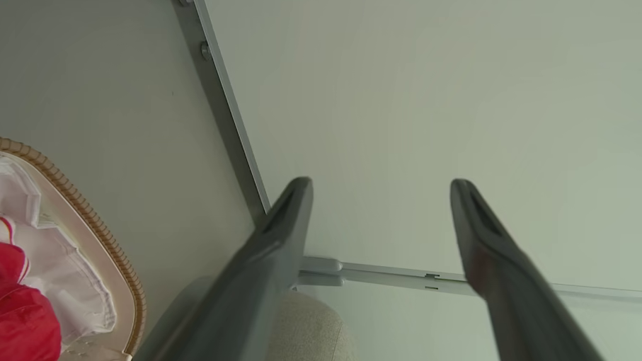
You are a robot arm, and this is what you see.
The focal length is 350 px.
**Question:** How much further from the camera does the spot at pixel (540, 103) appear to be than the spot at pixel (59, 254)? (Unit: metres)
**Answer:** ~0.112 metres

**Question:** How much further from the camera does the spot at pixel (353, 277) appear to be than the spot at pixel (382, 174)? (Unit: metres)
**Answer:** ~0.256 metres

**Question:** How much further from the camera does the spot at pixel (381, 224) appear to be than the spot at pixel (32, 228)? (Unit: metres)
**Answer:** ~0.440 metres

